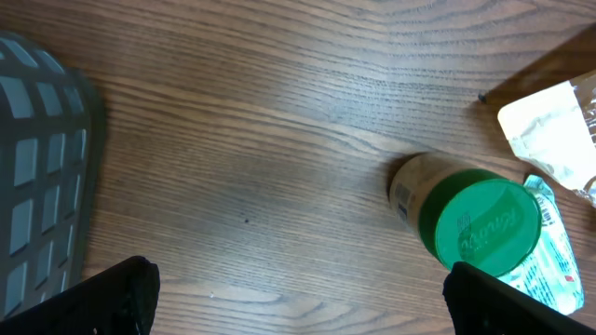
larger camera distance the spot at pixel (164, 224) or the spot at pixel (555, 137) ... the spot at pixel (164, 224)
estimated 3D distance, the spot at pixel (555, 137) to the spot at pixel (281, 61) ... 8 in
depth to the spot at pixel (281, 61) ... 9 in
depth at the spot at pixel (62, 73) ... 7 in
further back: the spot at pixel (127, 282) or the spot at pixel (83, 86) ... the spot at pixel (83, 86)
